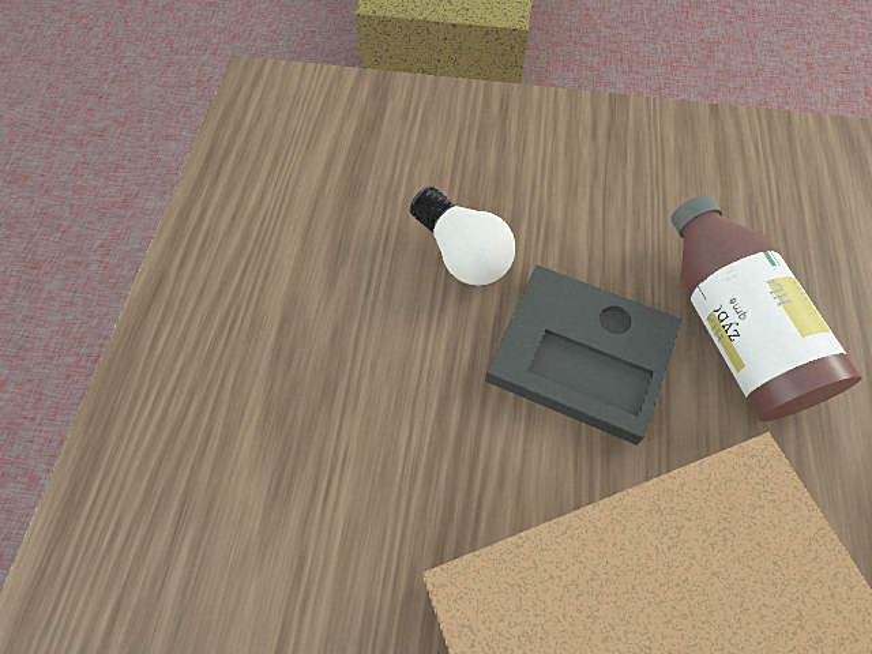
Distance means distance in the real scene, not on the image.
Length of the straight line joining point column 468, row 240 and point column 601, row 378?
approximately 12 cm
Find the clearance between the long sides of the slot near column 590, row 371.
approximately 3 cm
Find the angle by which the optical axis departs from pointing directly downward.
approximately 27 deg
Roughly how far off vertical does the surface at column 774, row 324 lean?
approximately 65 deg
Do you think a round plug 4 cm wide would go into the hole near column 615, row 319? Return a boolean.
false
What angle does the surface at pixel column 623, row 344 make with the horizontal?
approximately 0 deg
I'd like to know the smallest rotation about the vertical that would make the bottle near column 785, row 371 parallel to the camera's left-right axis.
approximately 73 deg
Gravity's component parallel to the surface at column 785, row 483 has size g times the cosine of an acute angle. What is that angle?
approximately 90 deg
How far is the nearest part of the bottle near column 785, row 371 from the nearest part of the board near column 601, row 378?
approximately 1 cm
